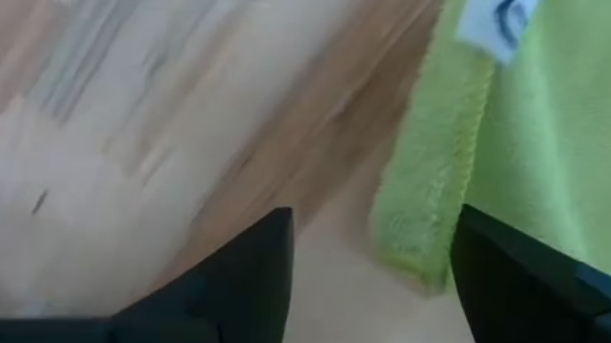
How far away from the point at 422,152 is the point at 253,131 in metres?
0.048

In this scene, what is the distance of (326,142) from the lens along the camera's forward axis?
0.425 ft

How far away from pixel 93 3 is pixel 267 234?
0.266 ft

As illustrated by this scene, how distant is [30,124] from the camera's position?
13.3 cm

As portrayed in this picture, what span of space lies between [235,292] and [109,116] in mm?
85

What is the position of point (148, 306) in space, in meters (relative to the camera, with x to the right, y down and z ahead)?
(-0.021, 0.018, 0.064)

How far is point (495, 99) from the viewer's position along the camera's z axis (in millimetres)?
117

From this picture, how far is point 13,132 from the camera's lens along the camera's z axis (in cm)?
13.4

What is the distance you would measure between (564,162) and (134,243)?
4.95 inches

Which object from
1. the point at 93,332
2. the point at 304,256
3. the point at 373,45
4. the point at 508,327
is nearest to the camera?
the point at 93,332

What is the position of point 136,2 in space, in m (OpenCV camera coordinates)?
(-0.044, -0.044, 0.121)

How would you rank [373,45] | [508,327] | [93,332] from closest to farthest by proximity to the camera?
[93,332] < [508,327] < [373,45]

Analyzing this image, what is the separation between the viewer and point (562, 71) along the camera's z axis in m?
0.117

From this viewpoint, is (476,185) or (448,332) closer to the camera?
(476,185)

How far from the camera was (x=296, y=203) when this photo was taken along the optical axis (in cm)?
13.6

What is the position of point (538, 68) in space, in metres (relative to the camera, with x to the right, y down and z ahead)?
(0.061, -0.027, 0.116)

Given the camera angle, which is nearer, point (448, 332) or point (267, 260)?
point (267, 260)

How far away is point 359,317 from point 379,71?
0.076 metres

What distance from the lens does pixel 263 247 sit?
3.23 inches

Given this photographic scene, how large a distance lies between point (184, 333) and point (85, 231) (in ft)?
0.356

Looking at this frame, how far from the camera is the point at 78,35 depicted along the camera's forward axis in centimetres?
12.5

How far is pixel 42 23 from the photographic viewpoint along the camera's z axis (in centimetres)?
12.4

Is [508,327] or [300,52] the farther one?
[300,52]
